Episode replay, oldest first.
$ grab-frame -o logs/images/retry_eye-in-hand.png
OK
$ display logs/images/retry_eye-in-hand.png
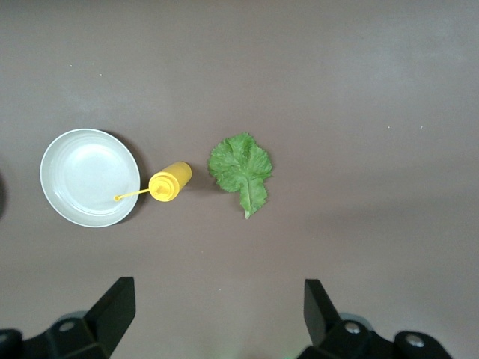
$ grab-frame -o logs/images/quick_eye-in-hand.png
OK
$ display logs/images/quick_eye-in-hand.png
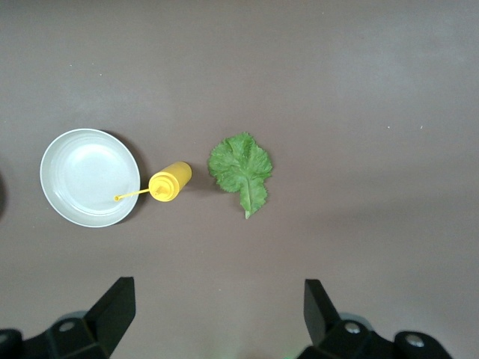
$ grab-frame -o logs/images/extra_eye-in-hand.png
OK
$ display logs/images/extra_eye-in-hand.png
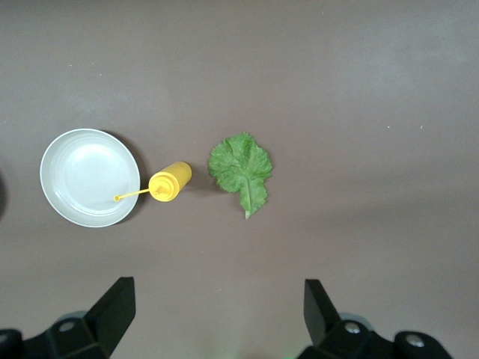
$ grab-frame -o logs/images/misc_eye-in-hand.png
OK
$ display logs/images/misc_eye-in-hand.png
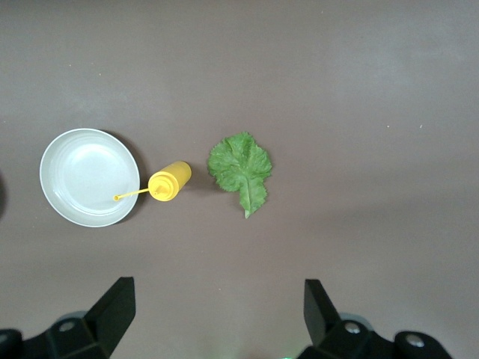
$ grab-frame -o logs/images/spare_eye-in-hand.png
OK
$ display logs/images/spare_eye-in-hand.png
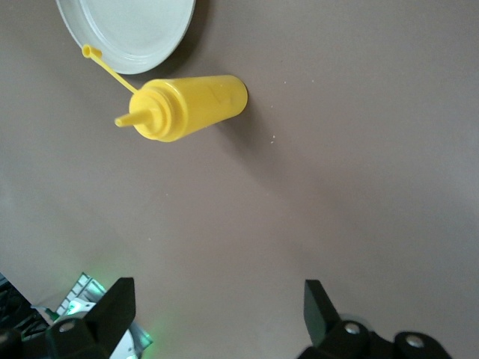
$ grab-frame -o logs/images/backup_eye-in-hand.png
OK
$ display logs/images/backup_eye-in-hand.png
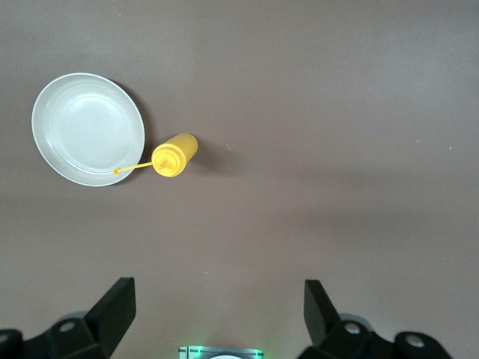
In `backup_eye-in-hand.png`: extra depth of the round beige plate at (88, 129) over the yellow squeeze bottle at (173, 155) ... 133 mm
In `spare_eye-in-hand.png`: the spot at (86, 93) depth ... 418 mm
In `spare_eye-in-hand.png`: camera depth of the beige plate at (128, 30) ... 353 mm
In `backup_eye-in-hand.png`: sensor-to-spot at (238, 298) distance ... 626 mm
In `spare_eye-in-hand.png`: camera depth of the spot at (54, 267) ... 610 mm
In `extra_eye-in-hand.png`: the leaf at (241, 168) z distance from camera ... 568 mm
